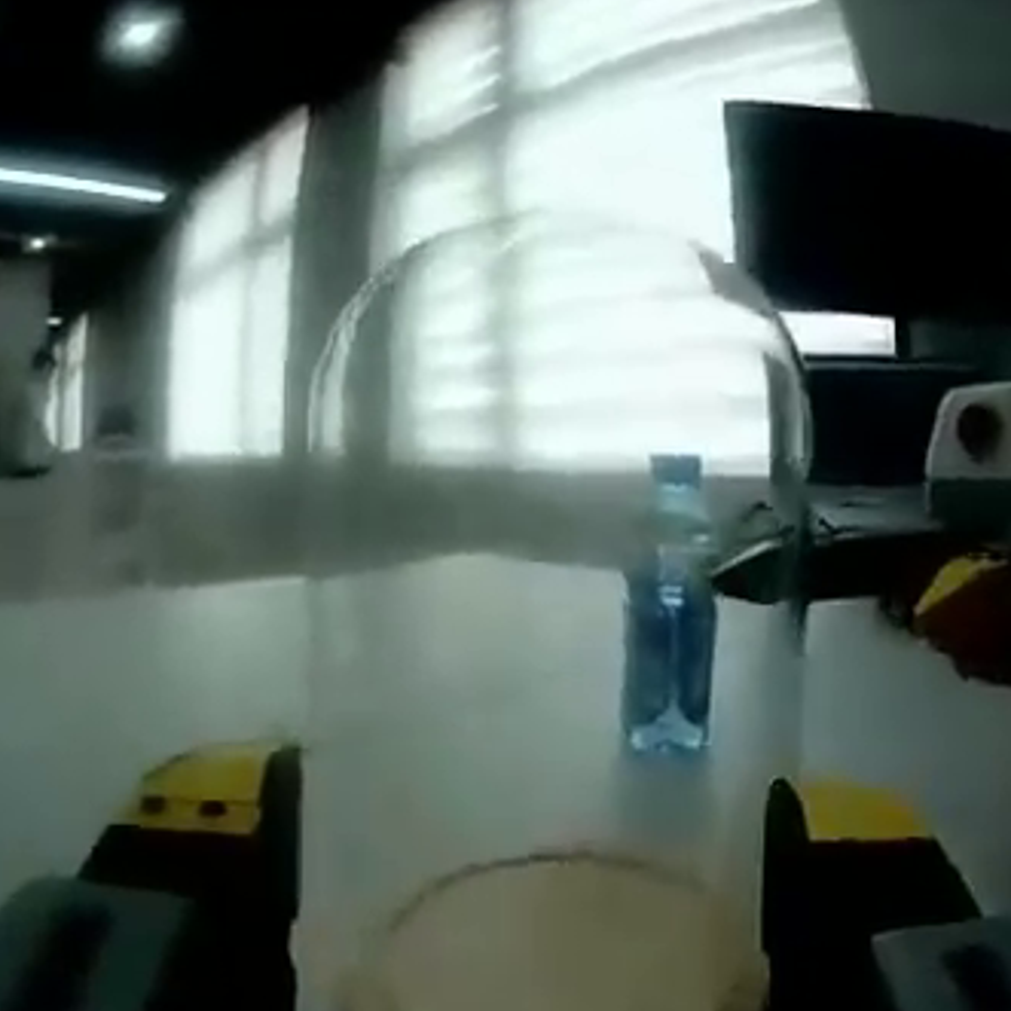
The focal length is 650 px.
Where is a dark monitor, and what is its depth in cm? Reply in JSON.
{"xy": [865, 209], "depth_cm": 91.6}
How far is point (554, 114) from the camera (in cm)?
176.9
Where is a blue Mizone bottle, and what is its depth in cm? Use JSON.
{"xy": [655, 597], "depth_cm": 43.1}
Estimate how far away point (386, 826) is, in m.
0.334
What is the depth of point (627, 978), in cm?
19.6
